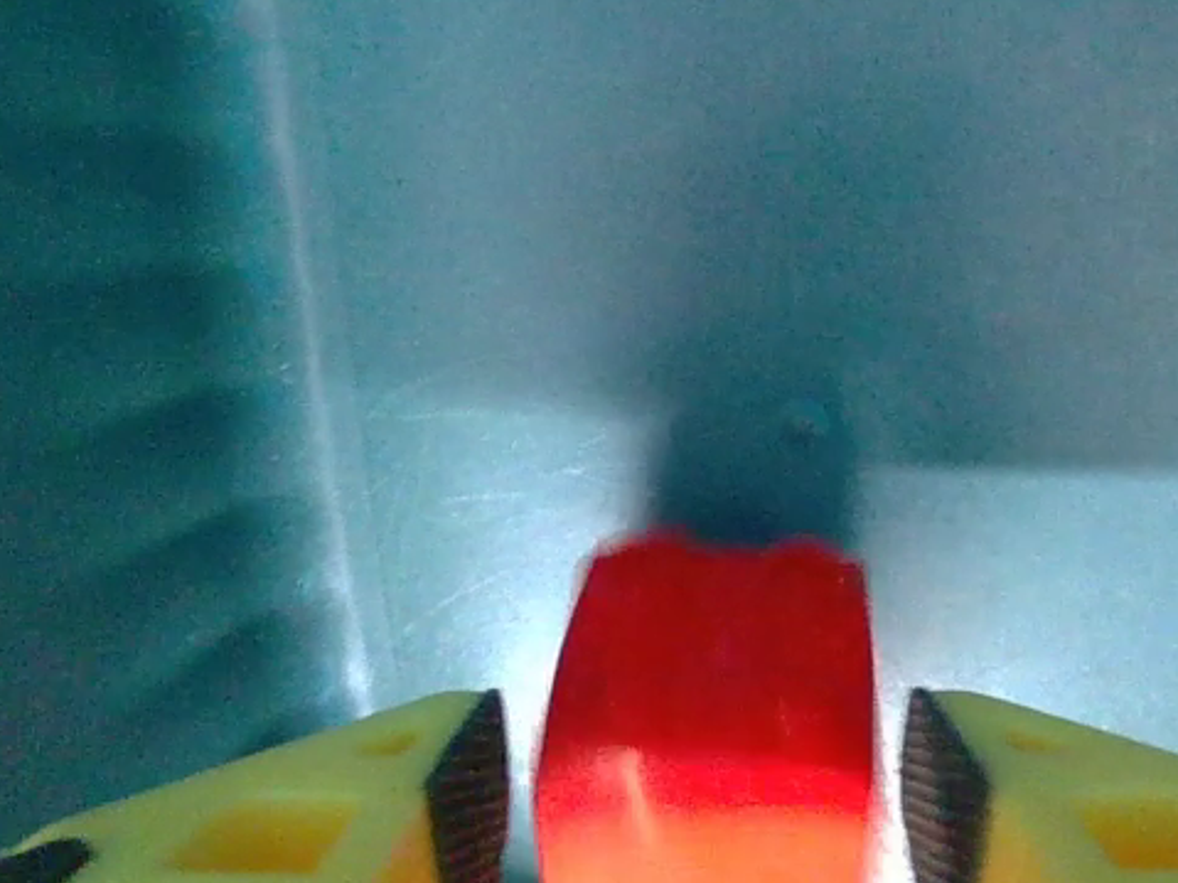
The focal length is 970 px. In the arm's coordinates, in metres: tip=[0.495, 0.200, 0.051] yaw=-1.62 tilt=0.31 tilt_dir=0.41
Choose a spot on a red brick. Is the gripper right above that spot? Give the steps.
Red brick: at (704, 692)
Spot straight below the gripper: (704, 738)
Error right in the picture ≈ 0.001 m
Error up in the picture ≈ 0.007 m
Picture right, in the arm's axes = (cos(yaw), sin(yaw)) = (cos(-1.62), sin(-1.62)) = (-0.049, -0.999)
Picture up, in the arm's axes = (-sin(yaw), cos(yaw)) = (0.999, -0.049)
Move = error right · picture right + error up · picture up = 0.001 · (-0.049, -0.999) + 0.007 · (0.999, -0.049) = (0.007, -0.001) m
New position = tip + move = (0.495, 0.200) + (0.007, -0.001) = (0.502, 0.199) m
Distance to move = √(0.007² + (-0.001)²) = 0.007 m
Lined up (within 0.02 m)? 0.007 < 0.02, so yes
